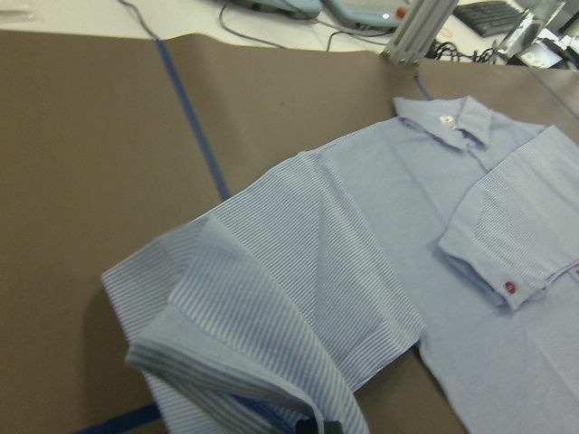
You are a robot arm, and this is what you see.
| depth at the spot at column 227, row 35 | 30.4 inches. |
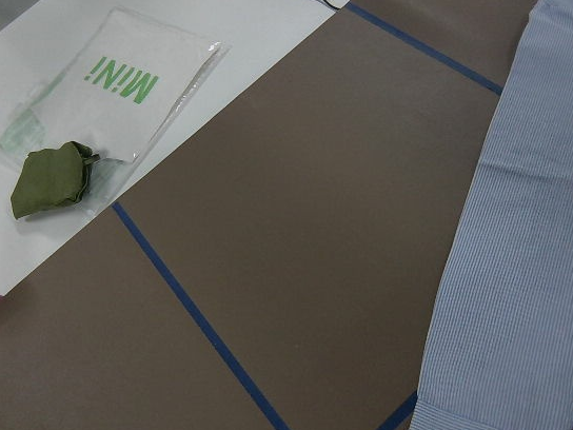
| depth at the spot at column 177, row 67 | 32.8 inches. |
